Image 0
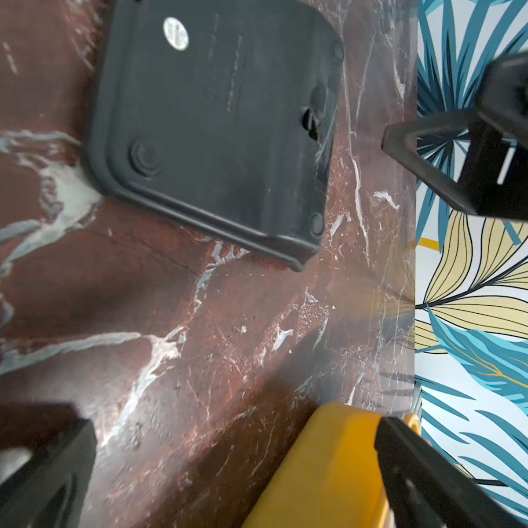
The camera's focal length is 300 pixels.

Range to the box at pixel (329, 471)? about 170 millimeters
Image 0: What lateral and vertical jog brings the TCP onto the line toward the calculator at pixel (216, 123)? 7 millimeters left and 82 millimeters up
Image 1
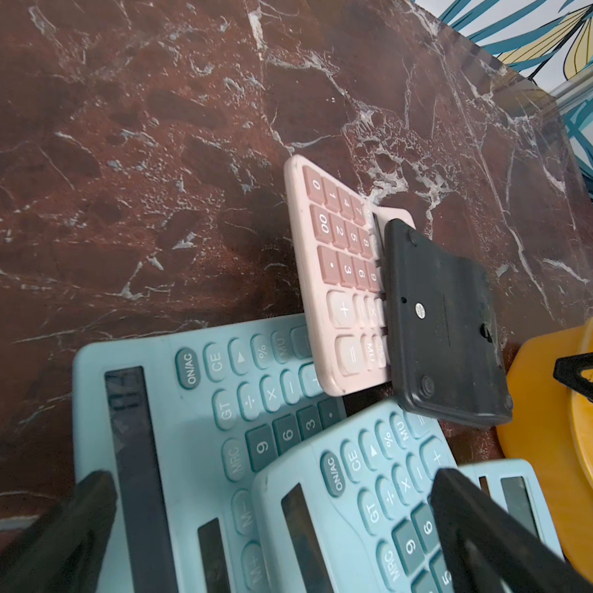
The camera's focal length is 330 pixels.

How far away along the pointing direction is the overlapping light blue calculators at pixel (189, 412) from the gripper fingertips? about 48 millimeters
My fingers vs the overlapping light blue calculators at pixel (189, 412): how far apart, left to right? 38 millimeters left
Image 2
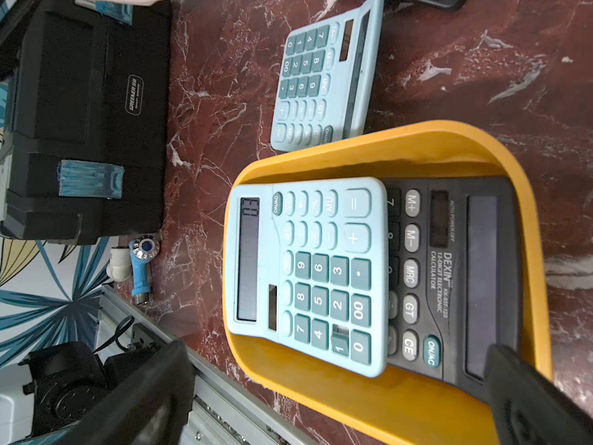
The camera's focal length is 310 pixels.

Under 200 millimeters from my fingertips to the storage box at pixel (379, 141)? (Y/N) Y
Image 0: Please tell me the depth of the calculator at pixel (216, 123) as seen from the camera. about 112 millimeters
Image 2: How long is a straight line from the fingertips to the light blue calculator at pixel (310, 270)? about 140 millimeters
